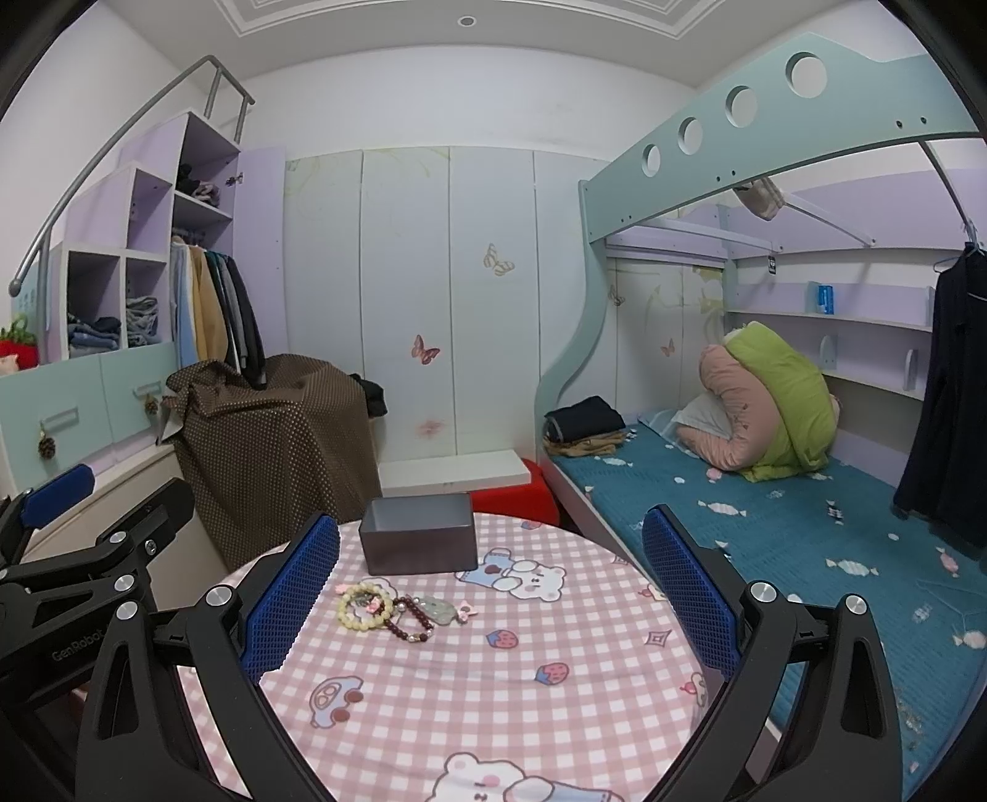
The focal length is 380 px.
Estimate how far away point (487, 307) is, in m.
1.690
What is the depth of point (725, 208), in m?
1.682
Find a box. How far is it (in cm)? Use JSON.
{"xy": [406, 533], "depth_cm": 43.6}
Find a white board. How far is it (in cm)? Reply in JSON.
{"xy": [491, 182], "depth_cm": 155.8}
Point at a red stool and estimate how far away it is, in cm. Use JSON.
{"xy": [532, 502], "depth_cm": 153.2}
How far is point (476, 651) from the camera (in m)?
0.322
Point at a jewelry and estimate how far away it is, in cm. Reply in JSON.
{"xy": [406, 603], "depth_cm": 38.6}
